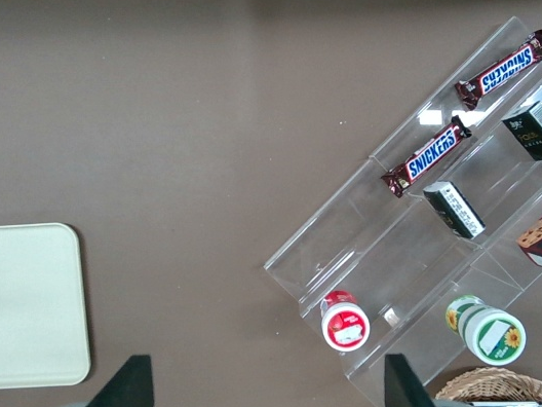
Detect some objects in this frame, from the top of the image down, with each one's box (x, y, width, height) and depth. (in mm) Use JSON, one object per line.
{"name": "chocolate candy bar", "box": [381, 115, 90, 82], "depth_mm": 538}
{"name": "chocolate candy bar", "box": [424, 181, 62, 57], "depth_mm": 459}
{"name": "white red round container", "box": [320, 290, 51, 63], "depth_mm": 418}
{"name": "white green round container", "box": [446, 295, 81, 71], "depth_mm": 382}

